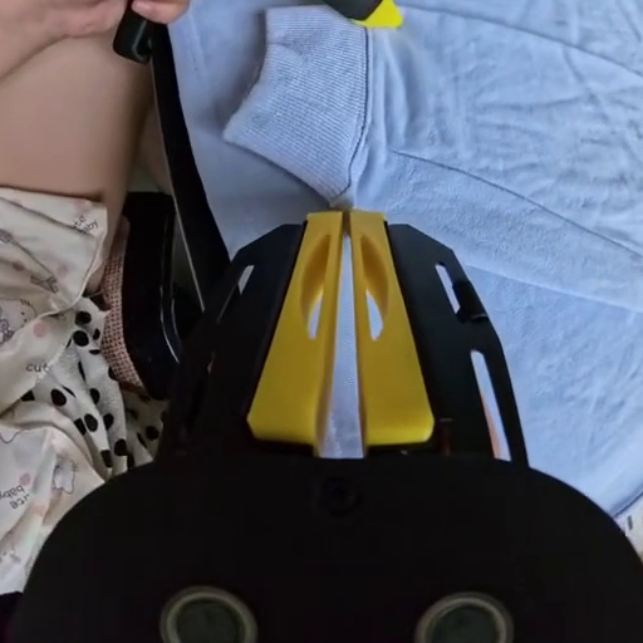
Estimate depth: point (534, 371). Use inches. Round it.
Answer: About 9 in from the camera.
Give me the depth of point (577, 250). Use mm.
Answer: Estimated at 204 mm.
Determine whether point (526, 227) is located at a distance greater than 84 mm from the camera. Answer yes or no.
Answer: Yes.
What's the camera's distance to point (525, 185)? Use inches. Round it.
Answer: Depth: 8 in.
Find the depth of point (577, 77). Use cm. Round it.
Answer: Around 18 cm.
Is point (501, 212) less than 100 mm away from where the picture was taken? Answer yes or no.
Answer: No.
